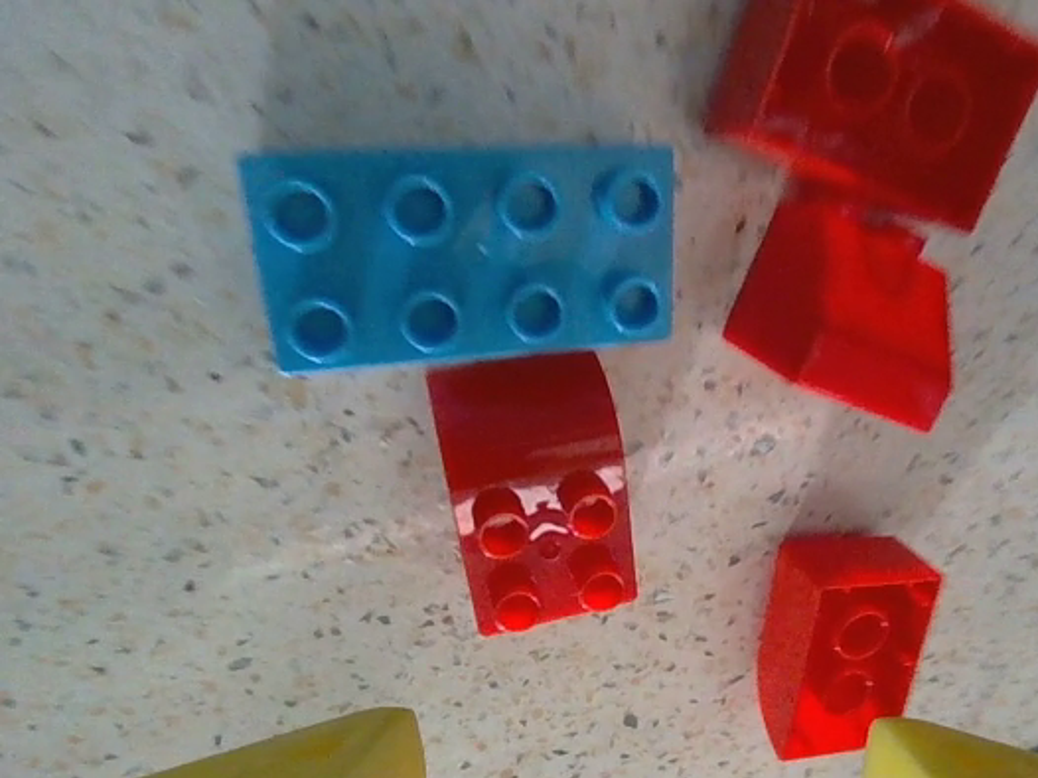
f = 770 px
Question: the blue brick located at x=470, y=255, width
A rough figure will do. Reply in plain English.
Answer: I'd estimate 31 millimeters.

Question: What's your best estimate of how long the blue brick located at x=470, y=255 is? A rough figure will do. Reply in plain English.
Answer: 62 millimeters.

